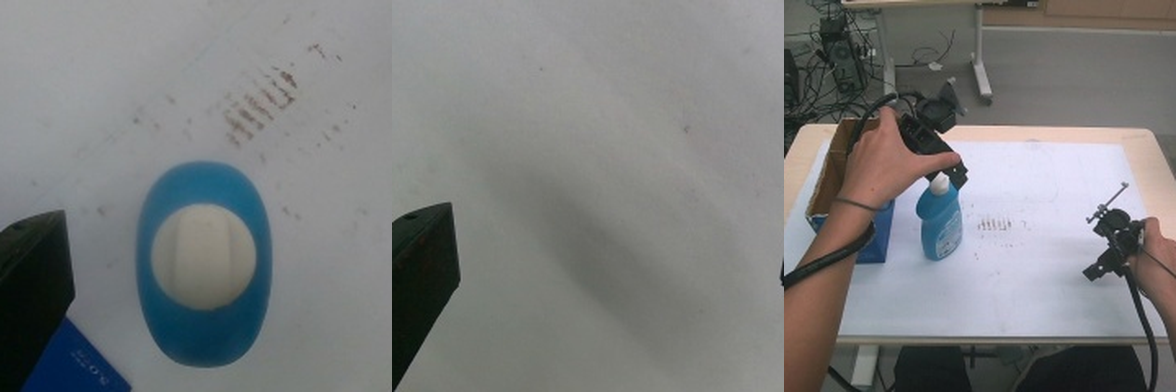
What is the distance between the camera and the bottle at column 204, row 258, in cm? Roughly is fine. Tell me briefly.
Maybe 12cm.
Of the point at column 50, row 315 and the point at column 135, row 317, which sits deeper in the scene? Answer in a sentence.
It's the point at column 135, row 317.
Would you say the point at column 114, row 321 lies more than 20cm from where the camera is?
yep
depth from camera for the point at column 385, row 383
Report lengths in cm. Roughly is fine. Answer in a sentence.
It's roughly 30cm from the lens.
Could you estimate how far the point at column 174, row 111 is from the camera, in cm? Roughly is fine. Answer in a sentence.
It's roughly 32cm from the lens.
